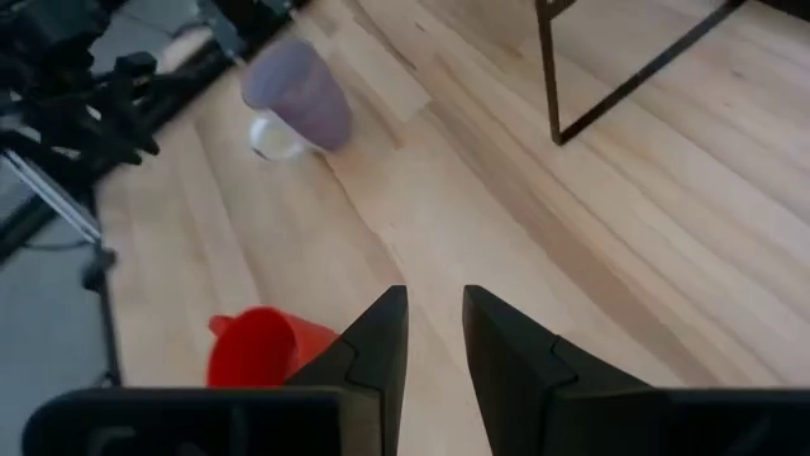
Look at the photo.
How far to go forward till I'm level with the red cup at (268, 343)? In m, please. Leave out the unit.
0.199
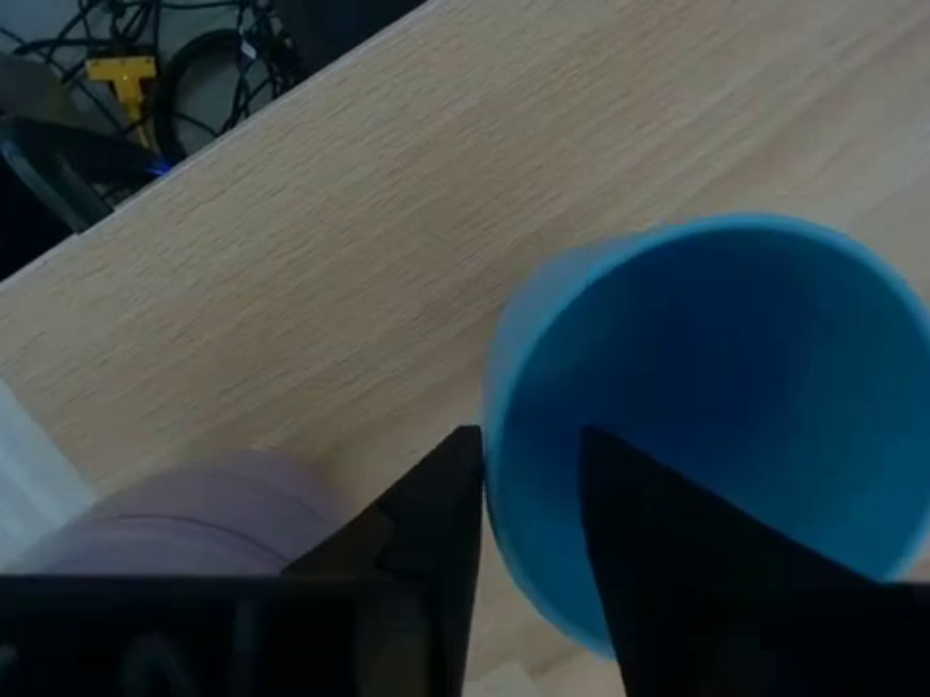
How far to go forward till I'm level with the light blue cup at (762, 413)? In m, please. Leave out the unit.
0.030
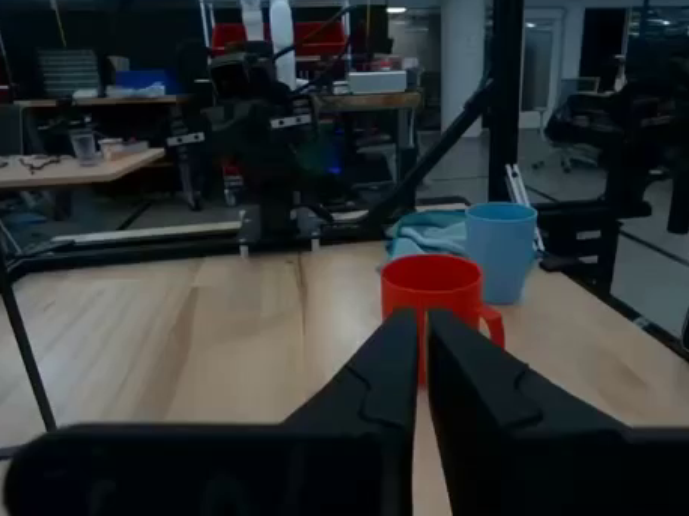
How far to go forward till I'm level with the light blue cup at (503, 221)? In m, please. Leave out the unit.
0.391
